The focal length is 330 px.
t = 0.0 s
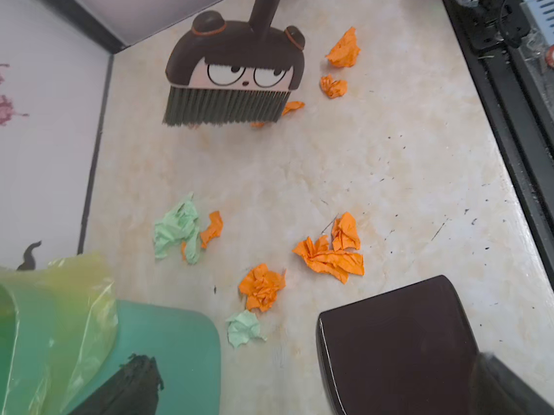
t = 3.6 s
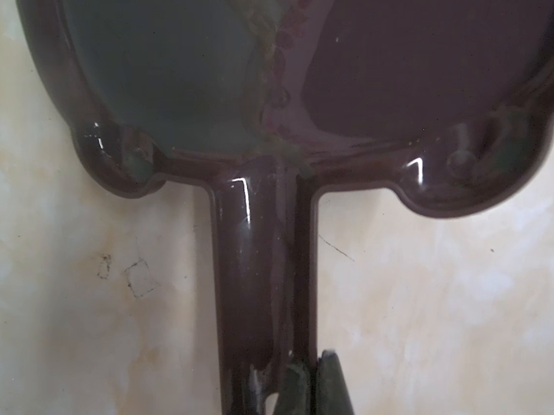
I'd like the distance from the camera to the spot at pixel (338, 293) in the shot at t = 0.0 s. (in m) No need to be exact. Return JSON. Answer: {"result_m": 0.41}
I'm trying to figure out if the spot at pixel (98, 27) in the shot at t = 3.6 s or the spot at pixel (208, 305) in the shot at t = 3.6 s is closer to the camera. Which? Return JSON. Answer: {"result": "spot at pixel (98, 27) in the shot at t = 3.6 s"}
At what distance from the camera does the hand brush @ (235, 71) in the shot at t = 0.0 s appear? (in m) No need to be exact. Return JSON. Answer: {"result_m": 0.34}
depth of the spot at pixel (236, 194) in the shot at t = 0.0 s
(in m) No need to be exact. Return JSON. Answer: {"result_m": 0.53}
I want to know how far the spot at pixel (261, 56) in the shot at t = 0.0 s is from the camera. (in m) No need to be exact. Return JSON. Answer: {"result_m": 0.33}
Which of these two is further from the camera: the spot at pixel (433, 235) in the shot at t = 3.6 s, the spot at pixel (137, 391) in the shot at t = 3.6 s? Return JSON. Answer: {"result": "spot at pixel (137, 391) in the shot at t = 3.6 s"}
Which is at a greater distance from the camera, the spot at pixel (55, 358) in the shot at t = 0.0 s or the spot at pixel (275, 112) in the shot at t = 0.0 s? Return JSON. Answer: {"result": "spot at pixel (275, 112) in the shot at t = 0.0 s"}
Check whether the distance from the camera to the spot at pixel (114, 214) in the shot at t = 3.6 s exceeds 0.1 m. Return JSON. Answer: {"result": true}
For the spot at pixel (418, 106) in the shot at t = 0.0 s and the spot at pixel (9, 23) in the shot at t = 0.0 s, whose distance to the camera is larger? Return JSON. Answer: {"result": "spot at pixel (9, 23) in the shot at t = 0.0 s"}
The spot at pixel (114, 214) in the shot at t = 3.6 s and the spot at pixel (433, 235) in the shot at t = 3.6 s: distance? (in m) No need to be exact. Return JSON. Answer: {"result_m": 0.12}
